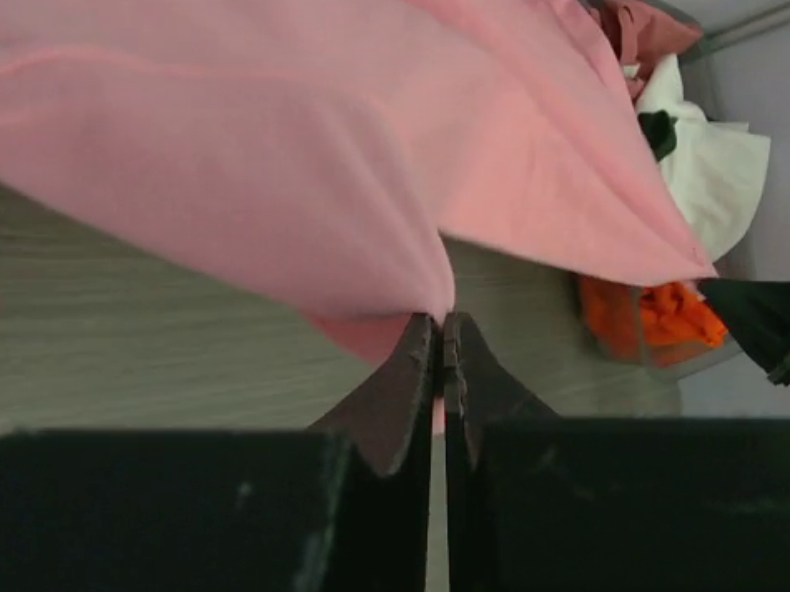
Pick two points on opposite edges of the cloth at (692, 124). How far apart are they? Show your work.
True size ~ 21.9 cm
Edges: (655, 67), (752, 218)
Apparent size = sqrt((752 - 655)**2 + (218 - 67)**2) = 179 px
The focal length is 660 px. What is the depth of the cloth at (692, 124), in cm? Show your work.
Distance from the camera = focal length * true size / apparent size = 660 * 21.9 / 179 = 80.7 cm
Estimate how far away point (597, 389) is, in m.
0.698
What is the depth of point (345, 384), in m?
0.475
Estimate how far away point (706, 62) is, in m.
0.877
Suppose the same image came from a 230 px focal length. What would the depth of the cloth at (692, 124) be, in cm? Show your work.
Distance from the camera = focal length * true size / apparent size = 230 * 21.9 / 179 = 28.1 cm
